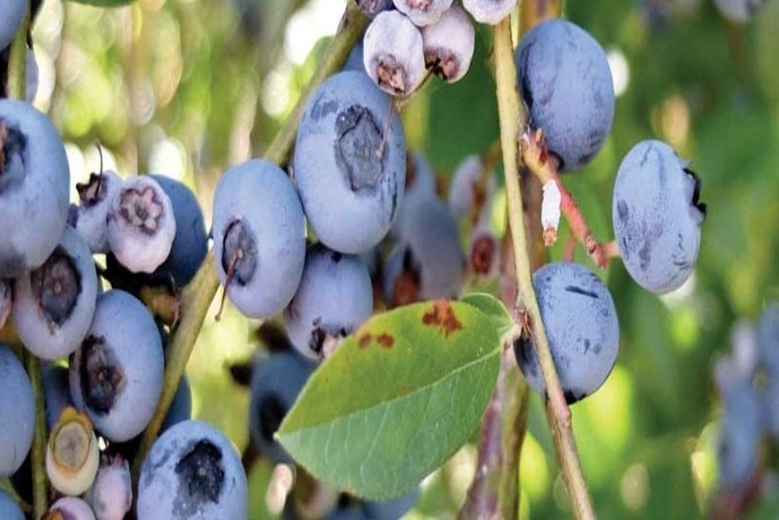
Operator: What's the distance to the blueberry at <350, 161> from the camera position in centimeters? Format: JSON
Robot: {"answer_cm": 18.2}
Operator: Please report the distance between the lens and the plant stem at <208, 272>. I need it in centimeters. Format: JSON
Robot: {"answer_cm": 18.9}
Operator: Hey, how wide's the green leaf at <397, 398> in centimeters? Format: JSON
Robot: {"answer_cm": 1.2}
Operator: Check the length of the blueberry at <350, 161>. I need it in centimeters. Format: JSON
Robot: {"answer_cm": 1.5}
